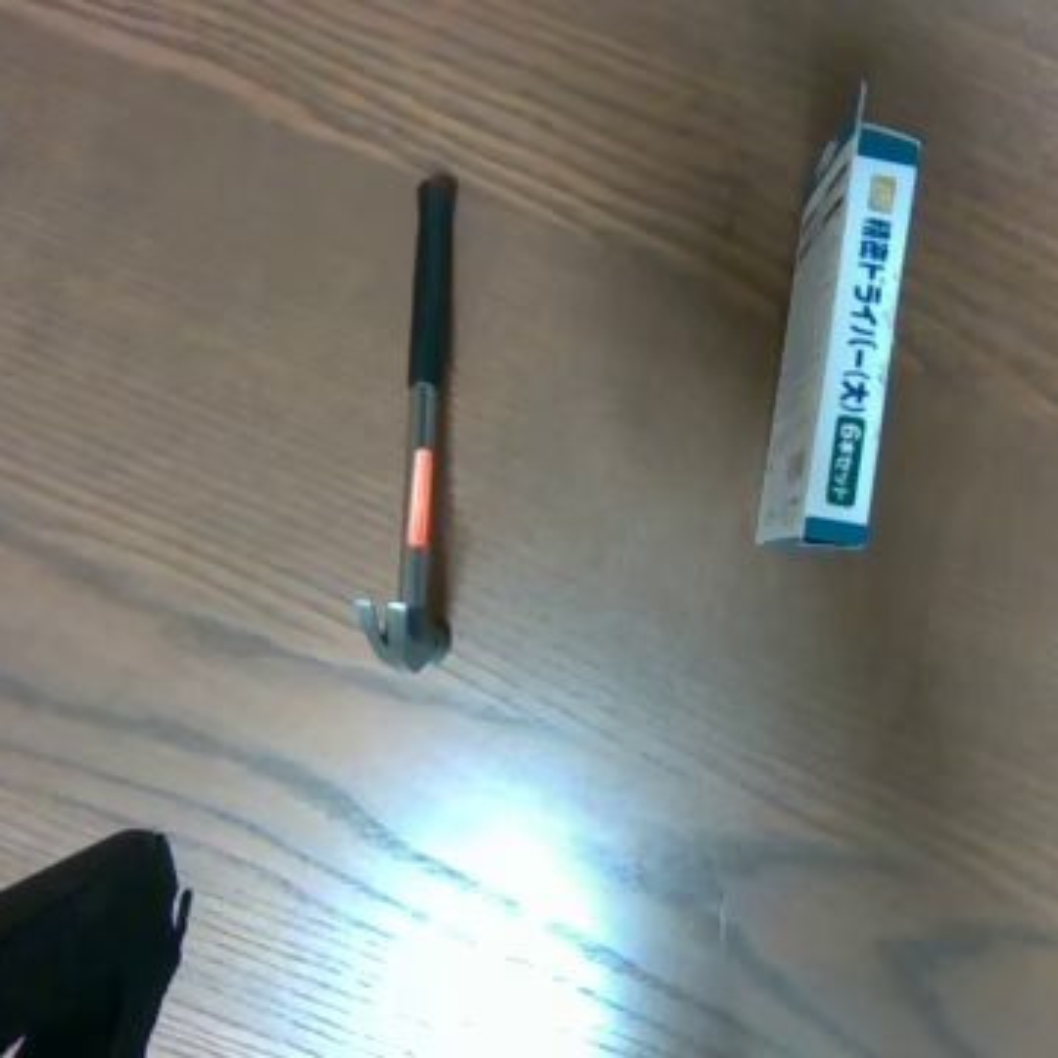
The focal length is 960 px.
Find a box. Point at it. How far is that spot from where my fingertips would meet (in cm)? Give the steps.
Where the fingertips would meet: at (644, 867), depth ≈ 9.5 cm
Box: at (859, 207), depth ≈ 30.0 cm
Ahead = object depth − fingertip depth = 30.0 − 9.5 = 20.5 cm
Right of the fingertips ≈ 6.6 cm
Down from the fingertips ≈ -13.5 cm
Straight-line distance = √(ahead² + right² + down²) = √(20.5² + 6.6² + (-13.5)²) = 25.4 cm
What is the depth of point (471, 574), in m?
0.37
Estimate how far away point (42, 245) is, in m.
0.37
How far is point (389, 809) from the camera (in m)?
0.36
